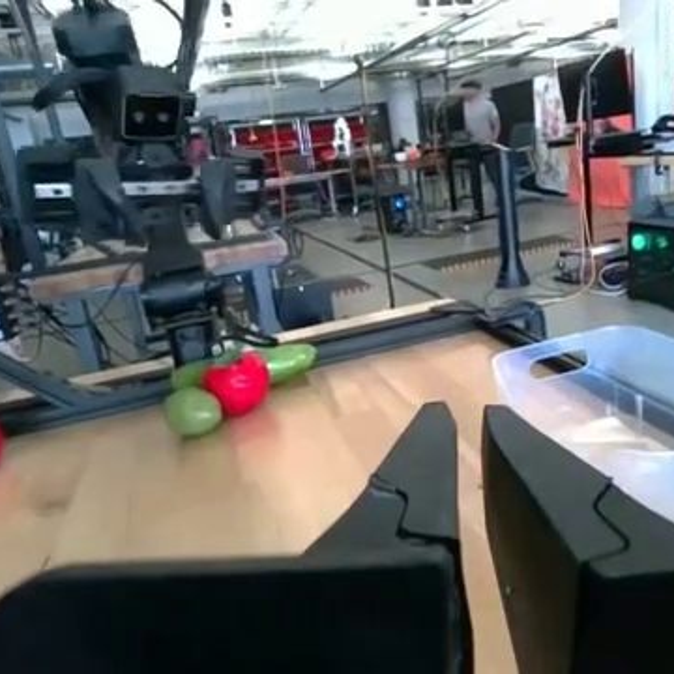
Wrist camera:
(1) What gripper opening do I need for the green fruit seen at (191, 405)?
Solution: I'd estimate 5cm.
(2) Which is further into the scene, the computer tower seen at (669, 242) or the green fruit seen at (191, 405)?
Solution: My answer is the computer tower.
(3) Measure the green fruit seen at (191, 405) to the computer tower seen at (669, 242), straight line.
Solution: It's about 315cm.
